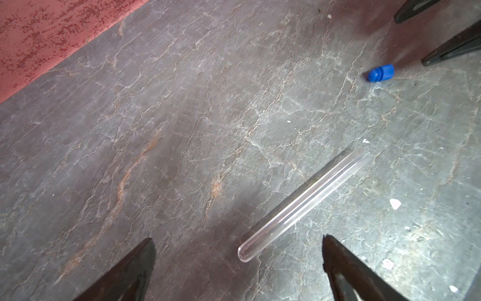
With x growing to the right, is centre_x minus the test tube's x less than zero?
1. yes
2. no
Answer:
1
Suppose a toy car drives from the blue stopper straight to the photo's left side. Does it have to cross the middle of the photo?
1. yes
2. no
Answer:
1
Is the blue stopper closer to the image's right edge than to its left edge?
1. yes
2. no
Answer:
1
